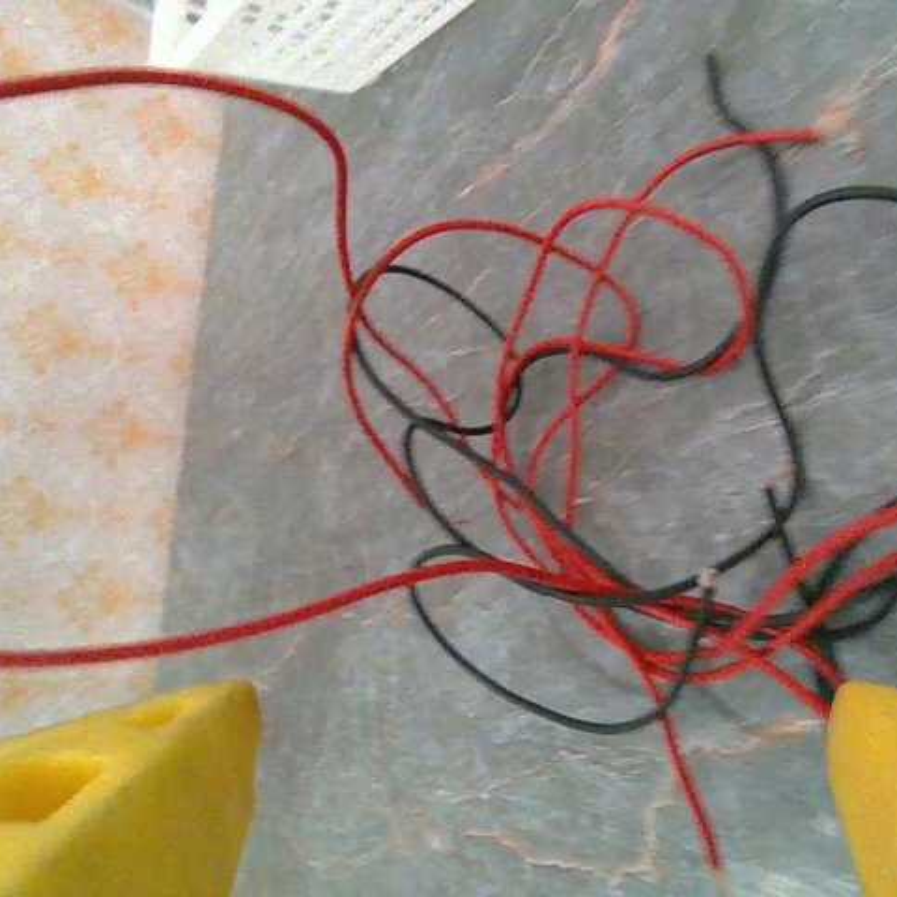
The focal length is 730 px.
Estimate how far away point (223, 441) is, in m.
0.53
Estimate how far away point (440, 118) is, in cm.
37.1
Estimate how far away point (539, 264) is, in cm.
29.0
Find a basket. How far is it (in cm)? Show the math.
Location: (322, 45)
Edges: (152, 46), (415, 46)
Span in the image = 415 - 152 = 263 px
Real span ~ 14.3 cm
Depth = focal length * real span / span in the image = 730 * 14.3 / 263 = 39.7 cm
